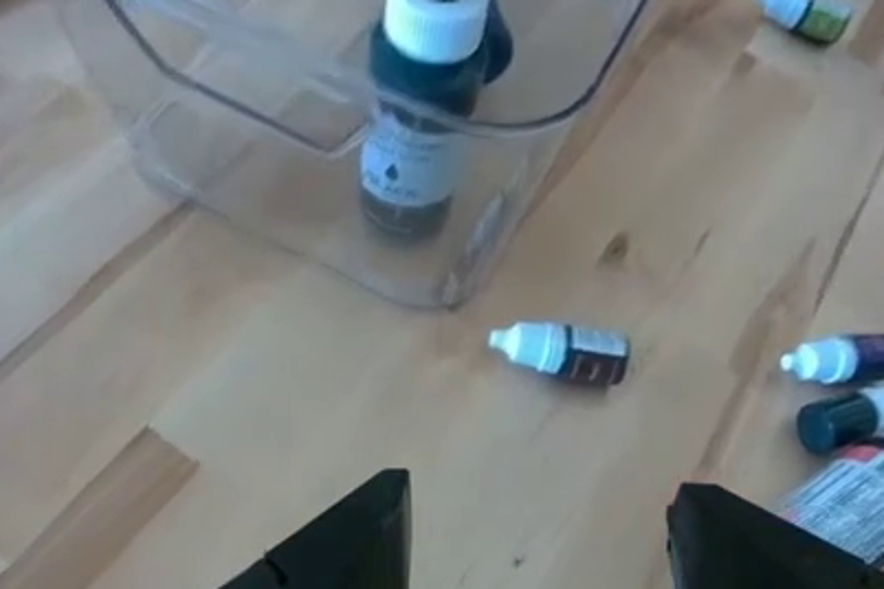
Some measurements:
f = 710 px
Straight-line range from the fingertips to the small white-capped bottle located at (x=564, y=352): 14.3 centimeters.
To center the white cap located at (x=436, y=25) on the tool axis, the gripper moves 2.3 centimeters left and 8.0 centimeters up.
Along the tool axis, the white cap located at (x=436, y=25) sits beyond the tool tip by 11.5 centimeters.
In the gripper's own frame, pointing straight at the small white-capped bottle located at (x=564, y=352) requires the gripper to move down.
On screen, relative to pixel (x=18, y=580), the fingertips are higher.
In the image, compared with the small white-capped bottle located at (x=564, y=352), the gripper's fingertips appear lower.
